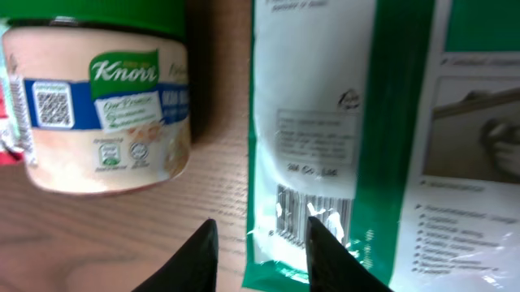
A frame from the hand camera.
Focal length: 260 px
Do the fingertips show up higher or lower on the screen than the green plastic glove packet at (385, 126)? lower
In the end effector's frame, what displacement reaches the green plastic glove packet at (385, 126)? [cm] 5.2 centimetres right, 3.4 centimetres up, 2.8 centimetres forward
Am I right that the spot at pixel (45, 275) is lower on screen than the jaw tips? yes
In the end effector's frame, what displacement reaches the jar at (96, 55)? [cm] 5.3 centimetres left, 6.2 centimetres up, 1.8 centimetres forward
